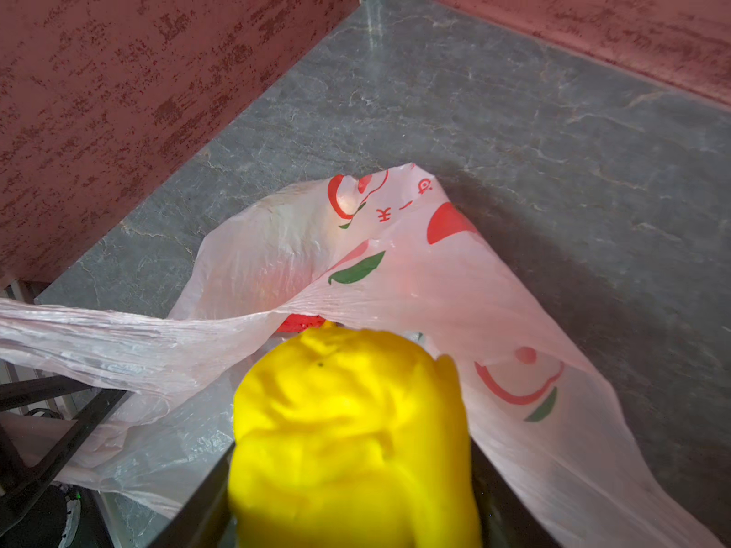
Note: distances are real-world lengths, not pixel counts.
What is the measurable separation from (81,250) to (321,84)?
444mm

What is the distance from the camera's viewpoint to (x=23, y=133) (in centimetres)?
33.2

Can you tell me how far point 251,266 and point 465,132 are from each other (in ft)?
0.973

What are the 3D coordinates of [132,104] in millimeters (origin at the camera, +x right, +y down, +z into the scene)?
(-318, -217, 397)

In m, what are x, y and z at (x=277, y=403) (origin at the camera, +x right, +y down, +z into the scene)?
(-0.021, 0.028, 0.071)

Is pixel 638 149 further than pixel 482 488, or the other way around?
pixel 638 149

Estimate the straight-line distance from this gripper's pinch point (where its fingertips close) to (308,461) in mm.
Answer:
34

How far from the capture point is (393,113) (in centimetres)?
41.5

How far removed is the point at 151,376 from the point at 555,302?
0.331 metres

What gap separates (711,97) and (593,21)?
0.151 meters

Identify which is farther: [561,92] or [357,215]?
[561,92]

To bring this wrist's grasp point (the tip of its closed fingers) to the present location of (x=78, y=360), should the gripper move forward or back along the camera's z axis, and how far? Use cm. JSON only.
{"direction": "forward", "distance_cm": 6.4}

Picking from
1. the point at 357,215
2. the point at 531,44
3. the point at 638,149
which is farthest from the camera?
the point at 531,44

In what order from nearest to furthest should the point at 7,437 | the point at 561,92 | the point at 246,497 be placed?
the point at 246,497 < the point at 7,437 < the point at 561,92

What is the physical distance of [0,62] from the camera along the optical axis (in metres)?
0.290

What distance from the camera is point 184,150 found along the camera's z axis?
0.486 metres

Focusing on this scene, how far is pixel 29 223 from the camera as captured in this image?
0.385 metres

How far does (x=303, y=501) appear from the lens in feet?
0.201

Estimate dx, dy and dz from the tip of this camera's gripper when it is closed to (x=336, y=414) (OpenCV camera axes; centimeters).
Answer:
(0.1, -1.9, -2.6)

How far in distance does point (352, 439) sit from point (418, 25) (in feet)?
1.855

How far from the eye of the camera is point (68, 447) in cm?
17.1

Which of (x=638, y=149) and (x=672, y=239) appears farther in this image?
(x=638, y=149)

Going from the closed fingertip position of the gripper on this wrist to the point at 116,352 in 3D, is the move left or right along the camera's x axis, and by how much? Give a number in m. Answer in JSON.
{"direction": "left", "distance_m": 0.131}

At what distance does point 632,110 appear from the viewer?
1.192 ft

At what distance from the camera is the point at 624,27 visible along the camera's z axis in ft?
1.236

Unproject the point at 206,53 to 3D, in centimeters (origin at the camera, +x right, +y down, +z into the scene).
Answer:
(-23.3, -30.1, 42.9)

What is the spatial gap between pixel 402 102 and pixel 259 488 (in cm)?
44.7
